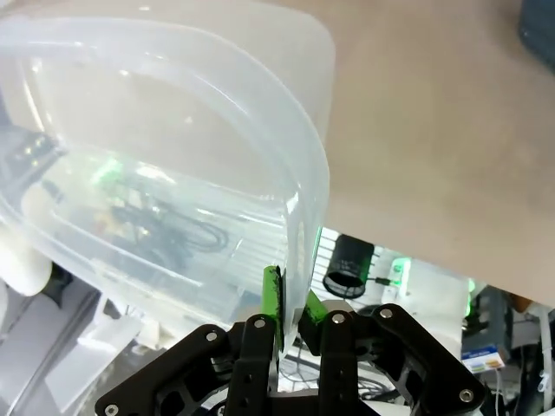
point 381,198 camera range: 35 cm
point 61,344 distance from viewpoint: 218 cm
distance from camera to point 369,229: 38 cm
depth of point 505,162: 26 cm
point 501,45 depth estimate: 19 cm
